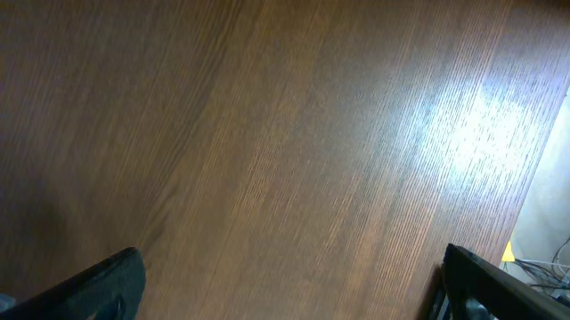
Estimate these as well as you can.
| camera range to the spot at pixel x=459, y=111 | 330 millimeters |
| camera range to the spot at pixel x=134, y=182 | 334 millimeters |
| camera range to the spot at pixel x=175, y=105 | 332 millimeters |
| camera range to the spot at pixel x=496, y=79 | 329 millimeters |
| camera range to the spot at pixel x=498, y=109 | 329 millimeters |
